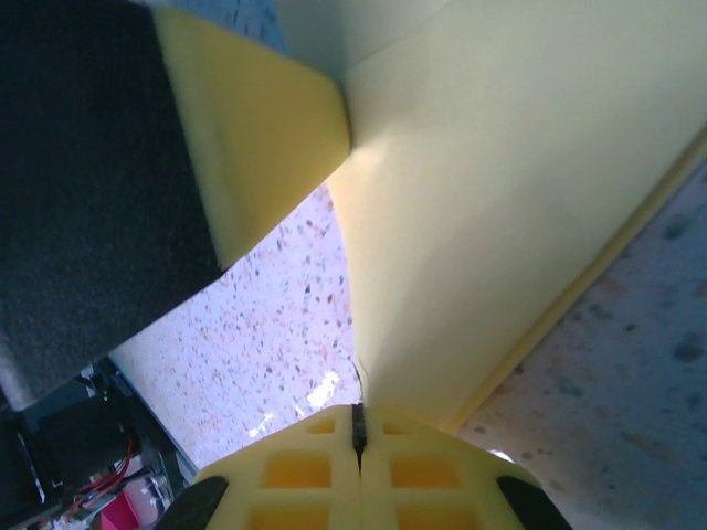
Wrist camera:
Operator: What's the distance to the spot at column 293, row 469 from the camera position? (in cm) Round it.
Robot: 7
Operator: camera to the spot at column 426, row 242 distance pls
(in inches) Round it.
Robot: 3
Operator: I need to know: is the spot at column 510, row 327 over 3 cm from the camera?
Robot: Yep.
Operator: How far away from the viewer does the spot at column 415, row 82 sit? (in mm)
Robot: 73
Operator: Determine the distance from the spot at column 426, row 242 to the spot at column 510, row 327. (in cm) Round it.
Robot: 2
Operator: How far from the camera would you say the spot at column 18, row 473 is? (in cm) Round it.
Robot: 31
